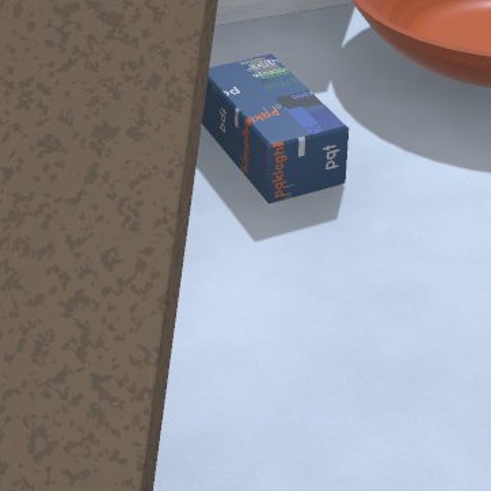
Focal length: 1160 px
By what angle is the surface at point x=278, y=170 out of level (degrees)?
90
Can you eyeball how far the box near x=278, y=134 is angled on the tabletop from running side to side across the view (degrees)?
65
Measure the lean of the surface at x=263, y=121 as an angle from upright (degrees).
90
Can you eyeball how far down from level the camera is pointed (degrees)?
38
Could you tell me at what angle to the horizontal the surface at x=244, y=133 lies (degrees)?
89
